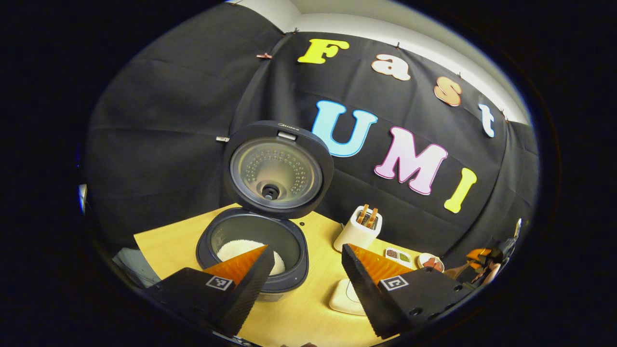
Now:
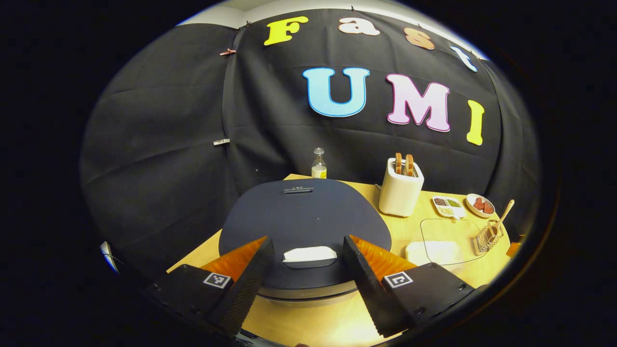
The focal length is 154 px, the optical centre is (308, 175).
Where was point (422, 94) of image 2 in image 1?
[417, 154]
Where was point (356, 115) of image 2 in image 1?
[347, 158]
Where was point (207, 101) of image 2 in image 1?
[226, 98]
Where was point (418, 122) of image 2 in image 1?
[402, 180]
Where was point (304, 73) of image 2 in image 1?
[319, 103]
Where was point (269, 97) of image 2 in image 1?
[280, 115]
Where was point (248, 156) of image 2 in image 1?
hidden
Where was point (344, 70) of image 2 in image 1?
[354, 111]
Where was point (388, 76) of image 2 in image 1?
[393, 128]
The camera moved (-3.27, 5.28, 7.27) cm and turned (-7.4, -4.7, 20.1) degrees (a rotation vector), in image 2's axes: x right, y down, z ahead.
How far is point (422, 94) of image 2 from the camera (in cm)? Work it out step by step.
In image 1: (417, 154)
Lens distortion: too large to triangulate
Estimated depth ≈ 49.4 cm
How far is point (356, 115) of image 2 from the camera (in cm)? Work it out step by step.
In image 1: (347, 158)
Lens distortion: too large to triangulate
Estimated depth ≈ 66.2 cm
